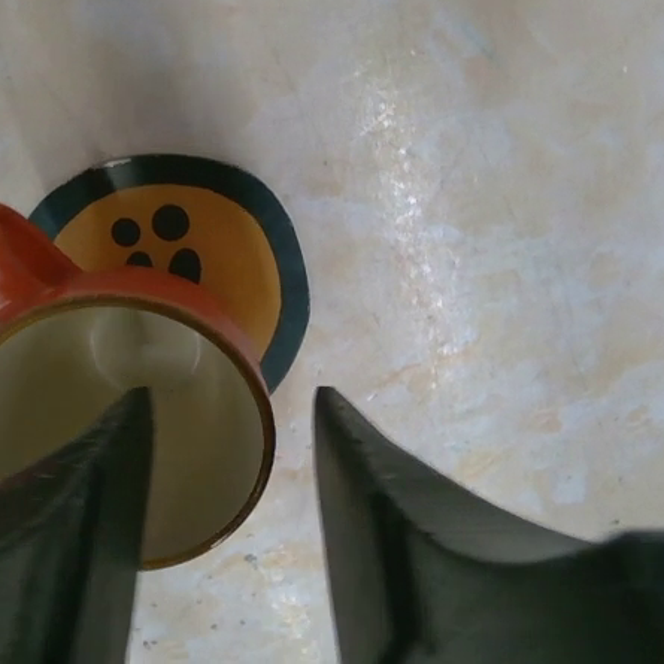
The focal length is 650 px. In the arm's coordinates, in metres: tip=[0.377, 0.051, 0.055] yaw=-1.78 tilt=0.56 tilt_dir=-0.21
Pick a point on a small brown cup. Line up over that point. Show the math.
Small brown cup: at (208, 433)
Spot straight below the gripper: (234, 399)
Gap right in the picture ≈ -0.006 m
Gap up in the picture ≈ -0.009 m
Picture right, in the arm's axes = (cos(yaw), sin(yaw)) = (cos(-1.78), sin(-1.78)) = (-0.208, -0.978)
Picture up, in the arm's axes = (-sin(yaw), cos(yaw)) = (0.978, -0.208)
Move = gap right × picture right + gap up × picture up = -0.006 × (-0.208, -0.978) + (-0.009) × (0.978, -0.208) = (-0.008, 0.008) m
Goal = tip + move = (0.377, 0.051) + (-0.008, 0.008) = (0.369, 0.059) m
Length of the move = √((-0.008)² + 0.008²) = 0.011 m
Lined up before the move (within 0.02 m)? 0.011 < 0.02, so yes
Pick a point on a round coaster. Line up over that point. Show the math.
Round coaster: at (275, 267)
Spot straight below the gripper: (234, 399)
Gap right in the picture ≈ 0.011 m
Gap up in the picture ≈ 0.023 m
Picture right, in the arm's axes = (cos(yaw), sin(yaw)) = (cos(-1.78), sin(-1.78)) = (-0.208, -0.978)
Picture up, in the arm's axes = (-sin(yaw), cos(yaw)) = (0.978, -0.208)
Move = gap right × picture right + gap up × picture up = 0.011 × (-0.208, -0.978) + 0.023 × (0.978, -0.208) = (0.020, -0.016) m
Goal = tip + move = (0.377, 0.051) + (0.020, -0.016) = (0.397, 0.035) m
Length of the move = √(0.020² + (-0.016)²) = 0.026 m
Lined up before the move (within 0.02 m)? 0.026 ≥ 0.02, so no
